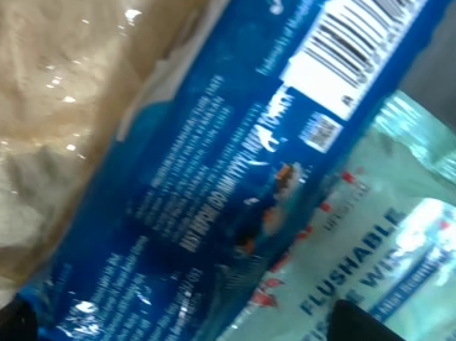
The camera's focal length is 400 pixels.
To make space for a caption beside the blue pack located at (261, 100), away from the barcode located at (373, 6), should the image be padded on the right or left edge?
left
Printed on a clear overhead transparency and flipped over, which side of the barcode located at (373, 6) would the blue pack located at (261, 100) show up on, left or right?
right
